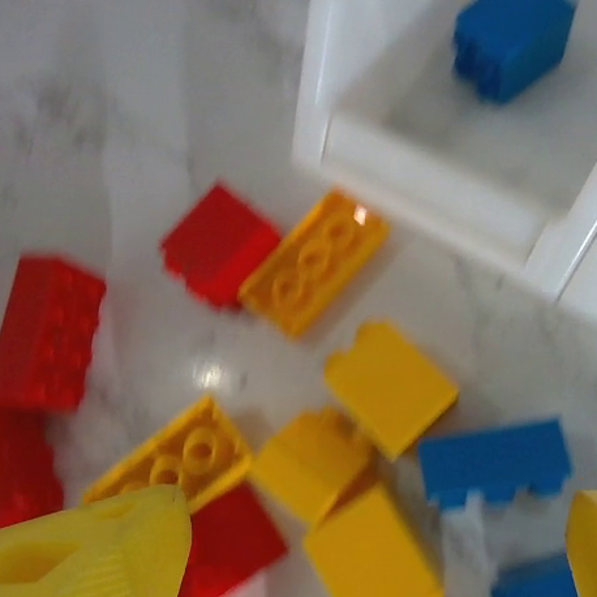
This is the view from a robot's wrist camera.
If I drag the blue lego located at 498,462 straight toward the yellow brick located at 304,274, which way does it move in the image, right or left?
left
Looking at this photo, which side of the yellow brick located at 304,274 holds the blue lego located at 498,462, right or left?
right
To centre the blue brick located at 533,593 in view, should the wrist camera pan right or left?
right
